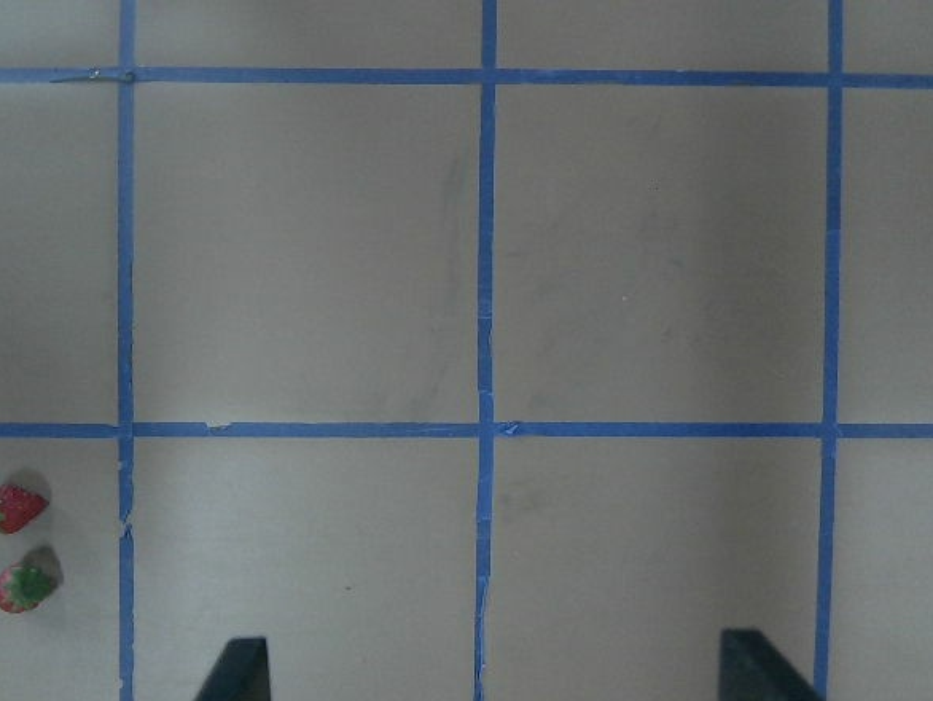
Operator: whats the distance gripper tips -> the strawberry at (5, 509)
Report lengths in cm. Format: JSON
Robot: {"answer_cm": 43}
